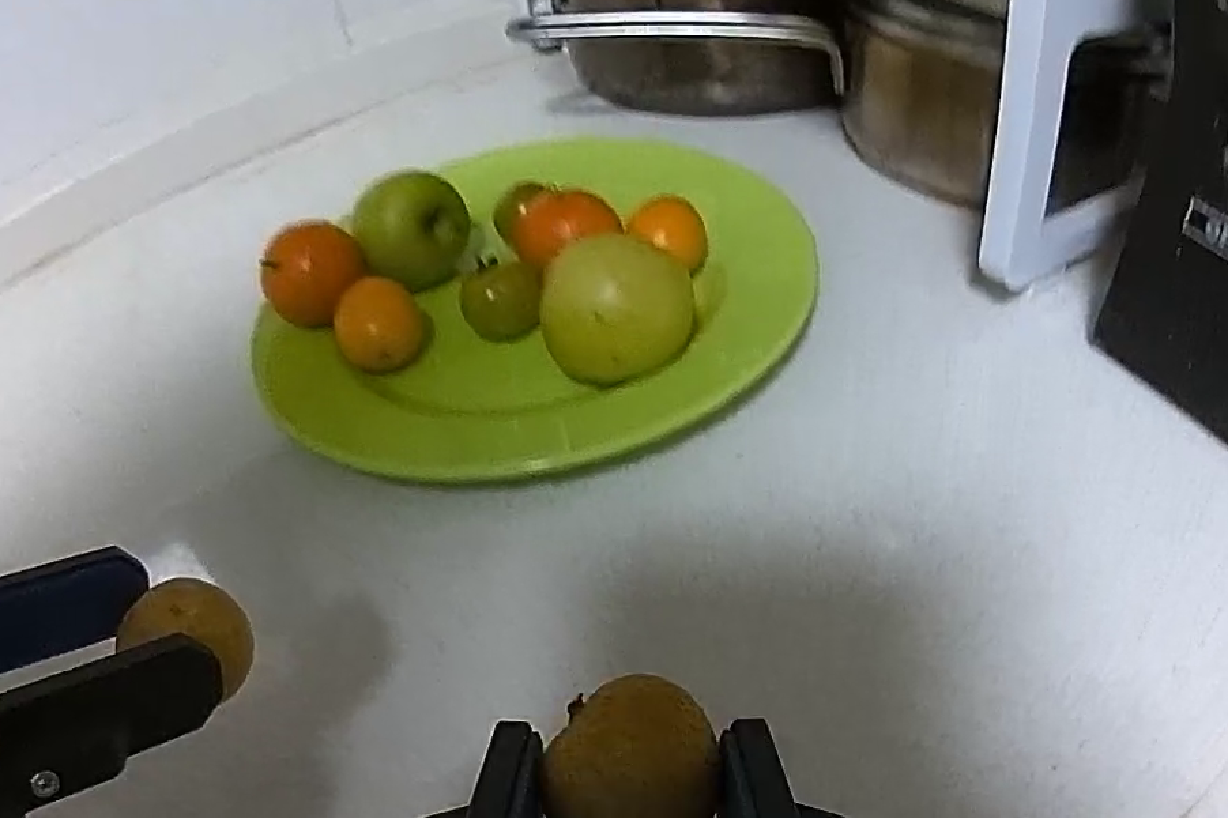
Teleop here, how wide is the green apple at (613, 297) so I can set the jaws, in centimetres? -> 4.8 cm
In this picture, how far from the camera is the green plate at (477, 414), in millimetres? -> 274 mm
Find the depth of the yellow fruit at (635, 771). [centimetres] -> 10.8 cm
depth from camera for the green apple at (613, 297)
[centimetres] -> 25.0 cm
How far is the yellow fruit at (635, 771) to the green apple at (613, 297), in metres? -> 0.174 m
